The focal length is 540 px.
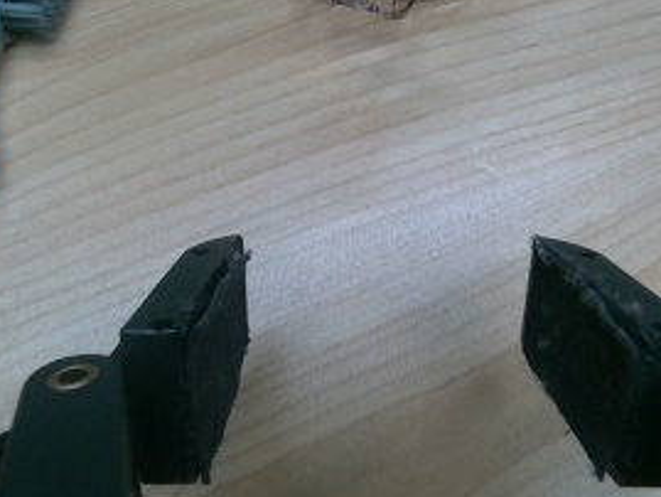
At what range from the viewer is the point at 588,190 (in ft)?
0.443

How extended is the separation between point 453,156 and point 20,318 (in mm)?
110

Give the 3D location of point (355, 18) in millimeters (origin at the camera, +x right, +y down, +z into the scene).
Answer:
(8, -70, 162)

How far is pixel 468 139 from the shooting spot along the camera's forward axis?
0.466ft

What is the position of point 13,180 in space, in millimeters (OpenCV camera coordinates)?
(-79, -17, 133)

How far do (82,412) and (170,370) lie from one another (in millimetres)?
11

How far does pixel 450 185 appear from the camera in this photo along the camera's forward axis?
0.443ft

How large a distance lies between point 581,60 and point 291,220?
0.331 ft

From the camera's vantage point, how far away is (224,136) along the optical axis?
0.460ft

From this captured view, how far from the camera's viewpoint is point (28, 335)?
115 millimetres

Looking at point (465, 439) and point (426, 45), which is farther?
point (426, 45)

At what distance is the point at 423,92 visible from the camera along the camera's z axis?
149 mm

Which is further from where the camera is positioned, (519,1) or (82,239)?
(519,1)

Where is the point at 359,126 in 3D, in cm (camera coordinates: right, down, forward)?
(0.8, -3.3, 14.3)

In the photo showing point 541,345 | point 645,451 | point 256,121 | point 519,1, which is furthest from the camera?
point 519,1

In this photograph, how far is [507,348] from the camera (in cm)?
11.6

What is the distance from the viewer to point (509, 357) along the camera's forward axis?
11.5 cm

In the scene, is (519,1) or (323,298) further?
(519,1)

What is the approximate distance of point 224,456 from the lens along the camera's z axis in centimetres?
10.5

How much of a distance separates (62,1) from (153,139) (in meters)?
0.059

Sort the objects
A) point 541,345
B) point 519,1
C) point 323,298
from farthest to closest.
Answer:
point 519,1, point 323,298, point 541,345

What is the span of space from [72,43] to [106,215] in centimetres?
6.1

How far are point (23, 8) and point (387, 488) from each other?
153 mm
